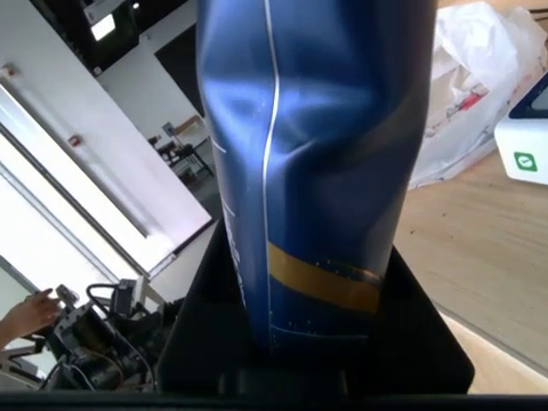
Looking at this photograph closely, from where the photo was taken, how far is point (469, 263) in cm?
30.4

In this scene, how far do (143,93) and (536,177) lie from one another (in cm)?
479.5

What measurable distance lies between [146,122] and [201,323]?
478.7cm

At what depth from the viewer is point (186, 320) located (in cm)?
7.4

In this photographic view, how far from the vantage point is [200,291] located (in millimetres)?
80

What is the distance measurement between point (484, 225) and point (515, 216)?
0.95 inches

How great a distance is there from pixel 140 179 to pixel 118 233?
0.577 m

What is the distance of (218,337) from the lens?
0.233ft

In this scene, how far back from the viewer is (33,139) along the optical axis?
329.8 centimetres

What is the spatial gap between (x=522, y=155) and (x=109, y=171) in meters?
3.772

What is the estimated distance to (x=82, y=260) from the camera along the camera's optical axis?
3.462 metres

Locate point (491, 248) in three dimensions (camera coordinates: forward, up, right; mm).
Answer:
(302, -35, 175)

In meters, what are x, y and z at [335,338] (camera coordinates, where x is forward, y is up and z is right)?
(0.067, -0.024, 0.011)

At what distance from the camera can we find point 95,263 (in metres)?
3.497

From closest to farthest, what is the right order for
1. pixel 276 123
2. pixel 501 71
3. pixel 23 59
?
pixel 276 123
pixel 501 71
pixel 23 59

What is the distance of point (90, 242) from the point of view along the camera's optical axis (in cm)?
348.9

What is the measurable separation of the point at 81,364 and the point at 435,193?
1.670 feet

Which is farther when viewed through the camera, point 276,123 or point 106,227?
point 106,227

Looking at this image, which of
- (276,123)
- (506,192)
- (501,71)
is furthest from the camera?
(501,71)

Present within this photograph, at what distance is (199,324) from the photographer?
7.3cm

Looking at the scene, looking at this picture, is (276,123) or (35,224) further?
(35,224)

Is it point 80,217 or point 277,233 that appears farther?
point 80,217

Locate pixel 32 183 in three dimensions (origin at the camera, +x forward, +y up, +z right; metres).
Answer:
(3.282, 0.199, -2.179)
